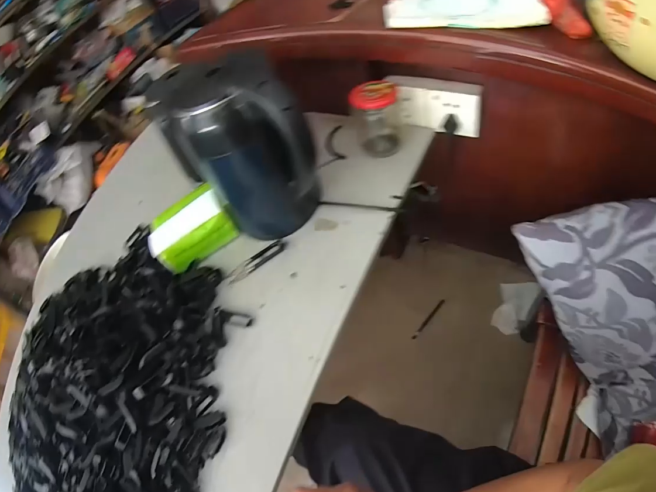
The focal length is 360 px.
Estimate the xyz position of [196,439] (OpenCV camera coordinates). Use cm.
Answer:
(-17.9, 22.9, 38.4)

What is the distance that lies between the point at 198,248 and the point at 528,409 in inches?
24.15

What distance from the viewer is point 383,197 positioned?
0.534 m

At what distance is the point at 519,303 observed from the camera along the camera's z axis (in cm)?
91.4

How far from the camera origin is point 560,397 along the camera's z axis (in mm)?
500

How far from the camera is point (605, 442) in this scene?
1.355ft

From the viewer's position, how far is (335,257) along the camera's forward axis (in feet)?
1.631

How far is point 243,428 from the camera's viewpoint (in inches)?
15.64

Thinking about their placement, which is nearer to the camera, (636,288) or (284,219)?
(636,288)

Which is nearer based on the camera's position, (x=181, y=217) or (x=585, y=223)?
(x=585, y=223)

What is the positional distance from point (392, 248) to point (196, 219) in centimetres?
71.7

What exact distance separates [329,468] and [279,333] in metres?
0.185

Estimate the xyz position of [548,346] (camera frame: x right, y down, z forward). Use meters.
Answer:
(0.400, 0.183, 0.552)

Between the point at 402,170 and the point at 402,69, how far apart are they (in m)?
0.187

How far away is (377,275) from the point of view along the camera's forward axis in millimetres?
1080

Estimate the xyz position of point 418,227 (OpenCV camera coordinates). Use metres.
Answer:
(0.282, -0.059, 1.112)

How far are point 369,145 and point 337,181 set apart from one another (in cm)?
8.2

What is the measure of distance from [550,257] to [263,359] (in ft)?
1.284

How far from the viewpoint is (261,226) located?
21.22 inches

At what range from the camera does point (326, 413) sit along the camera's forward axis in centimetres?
45.3

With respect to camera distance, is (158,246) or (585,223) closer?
(585,223)
